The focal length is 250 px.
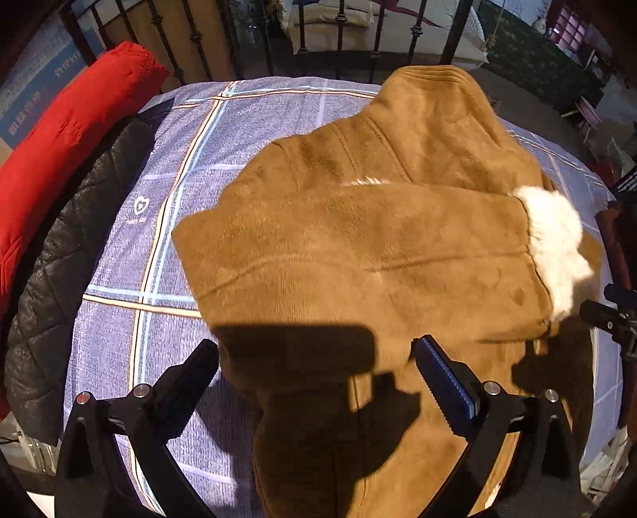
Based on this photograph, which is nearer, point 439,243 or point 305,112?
point 439,243

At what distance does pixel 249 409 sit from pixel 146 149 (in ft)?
1.205

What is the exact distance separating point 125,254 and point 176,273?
9.3cm

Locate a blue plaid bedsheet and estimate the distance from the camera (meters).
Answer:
[175, 167], 0.262 meters

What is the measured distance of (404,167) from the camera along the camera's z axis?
21.9 centimetres

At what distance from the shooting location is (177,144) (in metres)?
0.273

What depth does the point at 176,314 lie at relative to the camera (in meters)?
0.209

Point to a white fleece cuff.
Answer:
[557,247]

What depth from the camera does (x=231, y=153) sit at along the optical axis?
263mm

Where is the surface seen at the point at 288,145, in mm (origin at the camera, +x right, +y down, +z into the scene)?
(-30, -127, 228)

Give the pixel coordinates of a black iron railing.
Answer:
(339, 48)

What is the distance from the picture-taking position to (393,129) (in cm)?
22.1

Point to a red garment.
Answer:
(72,132)

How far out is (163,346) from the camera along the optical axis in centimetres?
19.8

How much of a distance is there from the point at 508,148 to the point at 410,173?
0.476ft

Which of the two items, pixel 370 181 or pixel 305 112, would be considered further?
pixel 305 112

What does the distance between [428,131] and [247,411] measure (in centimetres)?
32.3

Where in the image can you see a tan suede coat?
(358, 247)

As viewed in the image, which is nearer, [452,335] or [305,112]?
[452,335]

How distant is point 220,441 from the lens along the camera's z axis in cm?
17.1

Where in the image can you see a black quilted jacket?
(56, 263)

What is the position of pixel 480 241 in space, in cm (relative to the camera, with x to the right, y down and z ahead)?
(14.2, -2.4, 18.0)

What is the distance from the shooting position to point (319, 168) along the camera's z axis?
0.220m
